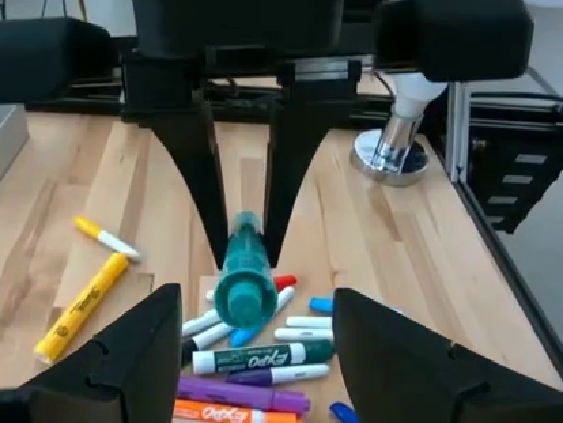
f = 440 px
<question>I want to add a text label beside the yellow marker at pixel column 50, row 346 on its side away from the gripper. Should it go to the right or left of the yellow marker at pixel column 50, row 346?</question>
<answer>Left</answer>
<question>If the image were flipped horizontally, which would be further left, the yellow marker at pixel column 50, row 346 or the teal marker at pixel column 244, row 297?</question>
<answer>The teal marker</answer>
